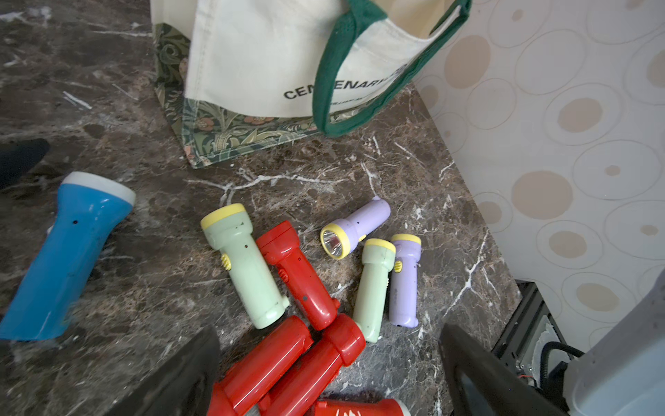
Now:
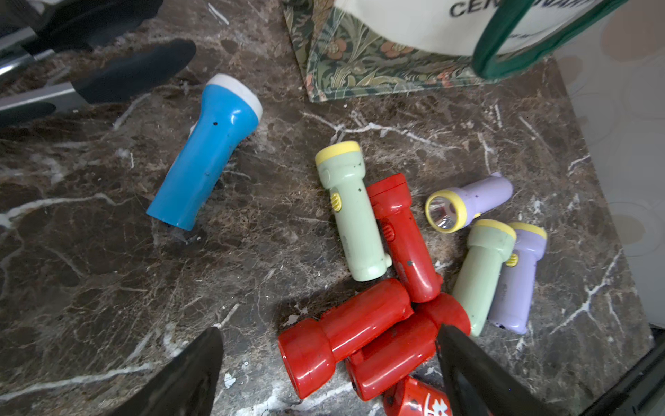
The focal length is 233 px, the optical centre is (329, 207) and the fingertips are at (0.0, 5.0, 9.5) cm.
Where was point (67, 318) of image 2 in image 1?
out of view
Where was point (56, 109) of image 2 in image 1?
out of view
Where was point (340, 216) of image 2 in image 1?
[233, 274]
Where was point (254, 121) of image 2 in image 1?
[125, 206]
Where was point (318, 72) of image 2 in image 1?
[197, 142]
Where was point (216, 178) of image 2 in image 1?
[87, 272]
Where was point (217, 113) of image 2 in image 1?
[76, 212]
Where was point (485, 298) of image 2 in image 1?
[377, 307]
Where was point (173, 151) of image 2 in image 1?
[32, 253]
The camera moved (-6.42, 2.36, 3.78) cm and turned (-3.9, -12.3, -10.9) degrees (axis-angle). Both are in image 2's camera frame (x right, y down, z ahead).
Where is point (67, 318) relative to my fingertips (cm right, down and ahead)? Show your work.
Match in image 1: out of view, so can't triangulate
Depth by eye ≈ 16.1 cm
Right of the camera ≈ -18.2 cm
Down from the camera ≈ 7.1 cm
Offset = (right, down, depth) - fingertips = (-18.2, 7.1, 16.1) - (0.0, 5.0, 9.5) = (-18.2, 2.1, 6.6) cm
Between the fingers? no
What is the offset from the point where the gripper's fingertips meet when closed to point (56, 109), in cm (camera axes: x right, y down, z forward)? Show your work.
Match in image 1: out of view, so can't triangulate
Depth by eye ≈ 17.1 cm
Right of the camera ≈ -20.1 cm
Down from the camera ≈ -6.8 cm
Offset = (right, down, depth) - fingertips = (-20.1, -6.8, 17.1) - (0.0, 5.0, 9.5) = (-20.1, -11.8, 7.6) cm
Between the fingers? no
